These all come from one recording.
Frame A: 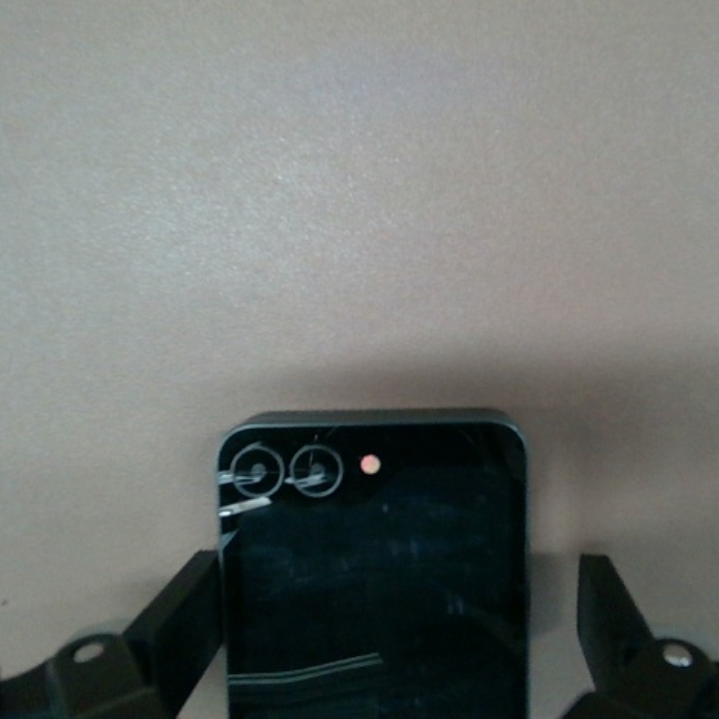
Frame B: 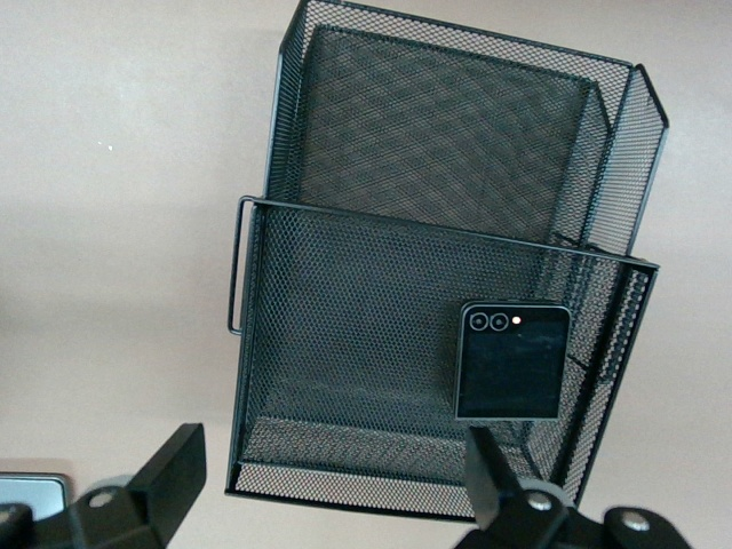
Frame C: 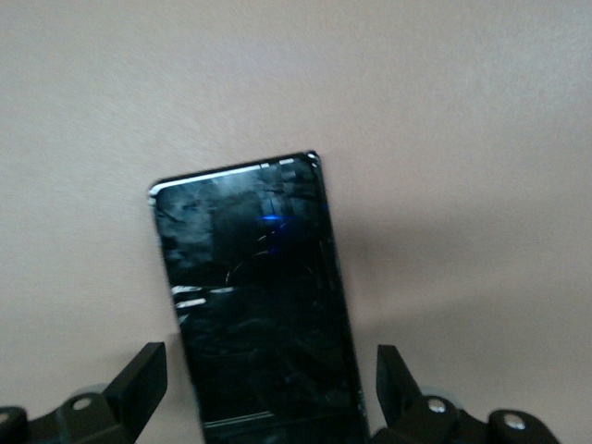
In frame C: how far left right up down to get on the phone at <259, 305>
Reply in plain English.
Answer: 0.6 cm to the left and 2.6 cm up, then it's aligned.
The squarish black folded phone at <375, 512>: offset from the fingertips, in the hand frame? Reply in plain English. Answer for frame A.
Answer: 0.5 cm to the left, 2.9 cm up and 3.1 cm back in the hand's frame.
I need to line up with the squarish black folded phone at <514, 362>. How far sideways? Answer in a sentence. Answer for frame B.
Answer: That's 10.8 cm to the right.
